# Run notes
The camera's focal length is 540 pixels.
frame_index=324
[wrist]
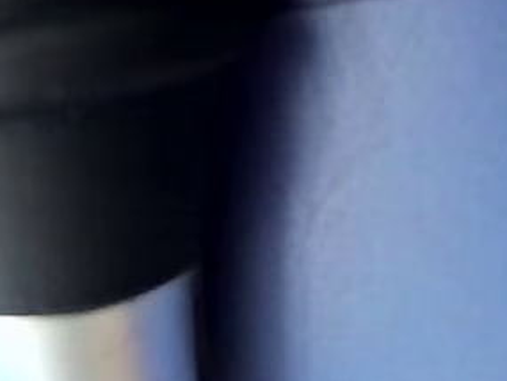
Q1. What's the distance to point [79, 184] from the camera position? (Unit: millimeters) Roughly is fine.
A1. About 80 mm

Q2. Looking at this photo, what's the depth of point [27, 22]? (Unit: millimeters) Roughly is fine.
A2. About 70 mm

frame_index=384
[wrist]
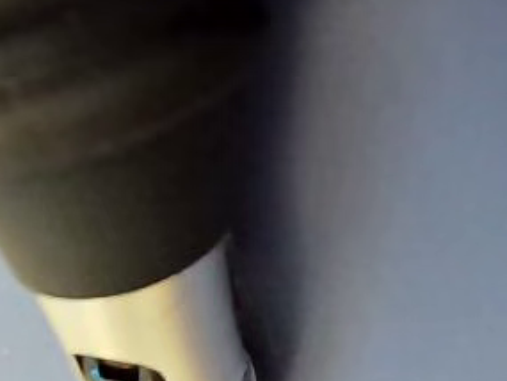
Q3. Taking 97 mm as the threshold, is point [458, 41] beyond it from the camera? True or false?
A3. False

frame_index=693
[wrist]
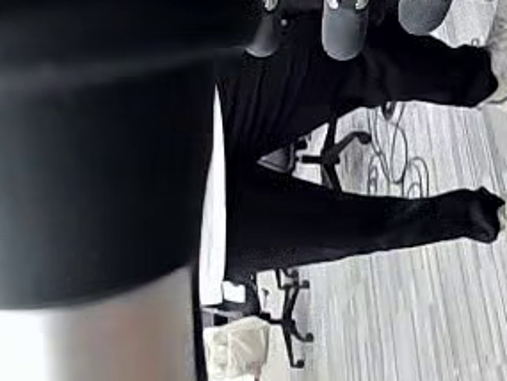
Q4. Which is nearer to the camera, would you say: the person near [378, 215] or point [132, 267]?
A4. Point [132, 267]

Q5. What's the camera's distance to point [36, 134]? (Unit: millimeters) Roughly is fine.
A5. About 50 mm

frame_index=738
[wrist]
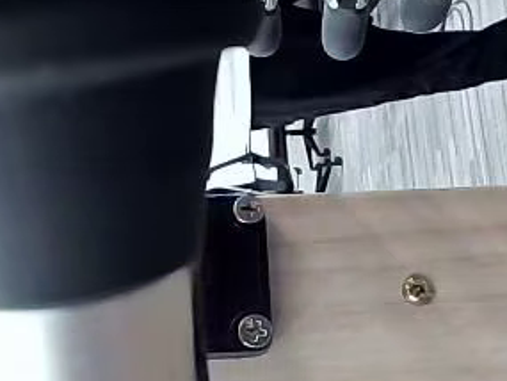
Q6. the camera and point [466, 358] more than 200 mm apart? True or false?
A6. False

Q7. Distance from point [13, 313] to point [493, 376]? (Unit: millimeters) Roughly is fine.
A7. About 138 mm

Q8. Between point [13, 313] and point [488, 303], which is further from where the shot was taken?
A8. Point [488, 303]

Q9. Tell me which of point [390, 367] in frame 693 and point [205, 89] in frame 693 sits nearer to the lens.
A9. Point [205, 89] in frame 693

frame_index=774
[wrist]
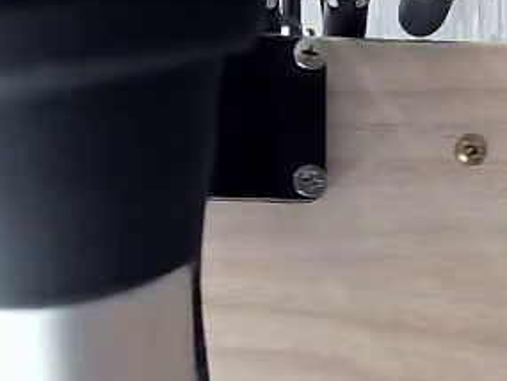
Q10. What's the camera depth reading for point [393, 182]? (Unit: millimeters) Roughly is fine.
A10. About 132 mm

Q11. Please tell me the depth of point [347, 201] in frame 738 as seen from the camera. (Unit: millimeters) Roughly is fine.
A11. About 160 mm

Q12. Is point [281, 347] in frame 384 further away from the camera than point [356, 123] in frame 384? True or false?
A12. True

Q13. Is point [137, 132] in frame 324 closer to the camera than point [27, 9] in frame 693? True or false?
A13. False

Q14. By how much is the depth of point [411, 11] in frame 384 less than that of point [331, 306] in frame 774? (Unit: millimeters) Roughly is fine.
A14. 72 mm

